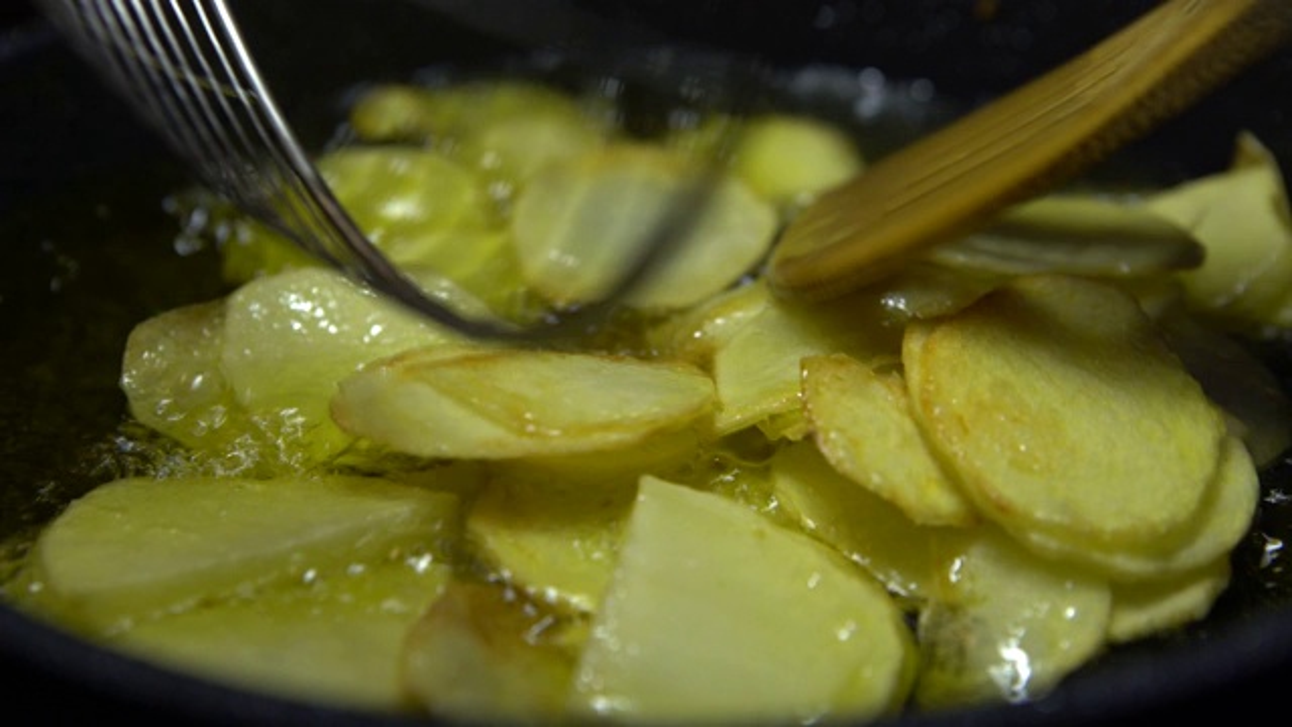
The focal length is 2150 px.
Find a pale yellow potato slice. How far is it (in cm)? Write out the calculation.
Position in the image: (221, 538)
Edges: (35, 566), (455, 505)
Span in pixels = √((455 − 35)² + (566 − 505)²) = 424 px
Actual span ≈ 5.6 cm
Depth = focal length × actual span ÷ span in pixels = 2150 × 5.6 ÷ 424 = 28.4 cm
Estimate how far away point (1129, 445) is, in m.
0.290
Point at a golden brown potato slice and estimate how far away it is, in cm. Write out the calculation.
Position in the image: (517, 402)
Edges: (332, 406), (711, 398)
Span in pixels = √((711 − 332)² + (406 − 398)²) = 379 px
Actual span ≈ 5.2 cm
Depth = focal length × actual span ÷ span in pixels = 2150 × 5.2 ÷ 379 = 29.5 cm
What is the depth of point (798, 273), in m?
0.320
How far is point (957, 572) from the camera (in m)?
0.286
